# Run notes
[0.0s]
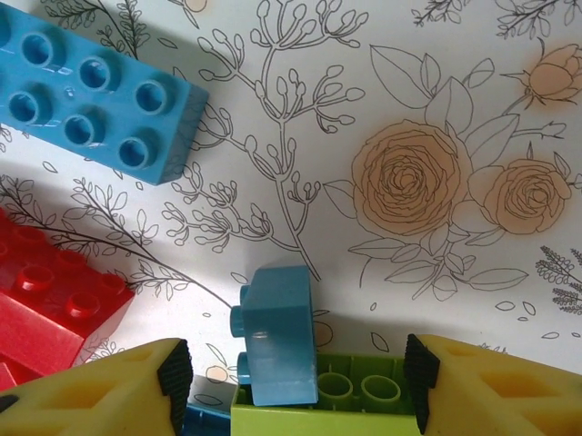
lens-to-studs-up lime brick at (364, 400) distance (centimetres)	11.5
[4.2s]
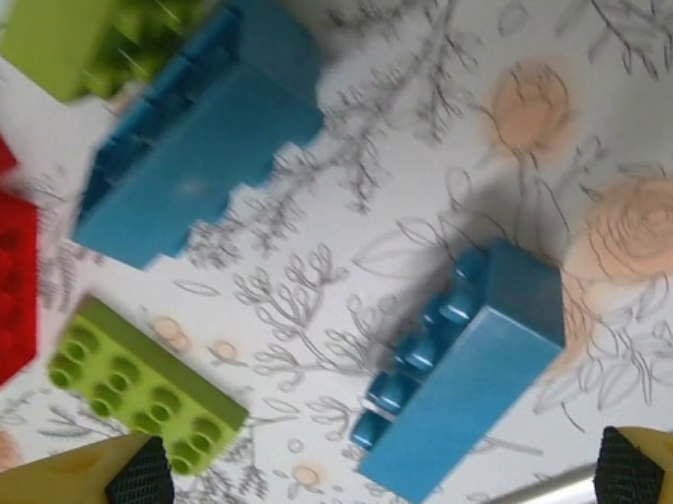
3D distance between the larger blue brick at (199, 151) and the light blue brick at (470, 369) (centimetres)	7.3
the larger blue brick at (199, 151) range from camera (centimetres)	12.0
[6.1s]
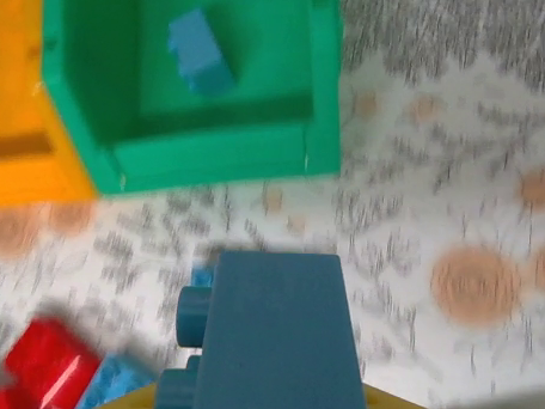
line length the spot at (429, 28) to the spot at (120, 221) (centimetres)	19.7
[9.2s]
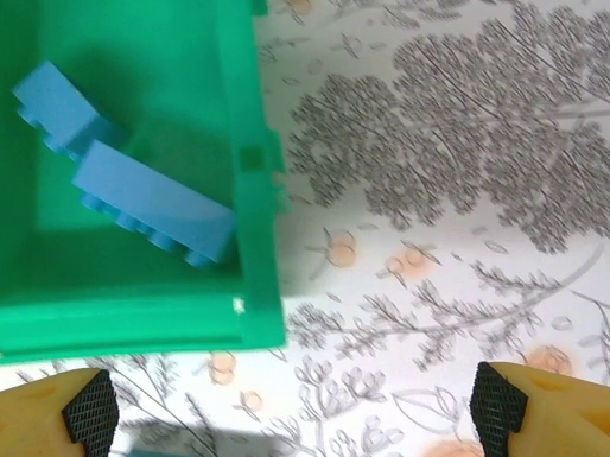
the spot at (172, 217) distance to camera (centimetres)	16.6
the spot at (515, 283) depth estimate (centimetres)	19.1
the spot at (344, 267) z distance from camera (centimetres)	19.5
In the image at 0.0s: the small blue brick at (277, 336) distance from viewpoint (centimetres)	9.8
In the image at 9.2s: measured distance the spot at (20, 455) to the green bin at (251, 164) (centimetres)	8.1
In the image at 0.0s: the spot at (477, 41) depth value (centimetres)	11.0
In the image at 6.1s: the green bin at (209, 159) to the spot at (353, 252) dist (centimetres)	8.5
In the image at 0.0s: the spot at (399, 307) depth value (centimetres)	13.0
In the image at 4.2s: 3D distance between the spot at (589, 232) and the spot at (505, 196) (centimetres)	2.2
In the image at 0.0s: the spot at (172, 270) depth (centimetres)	13.0
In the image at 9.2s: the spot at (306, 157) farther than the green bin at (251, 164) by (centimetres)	7.7
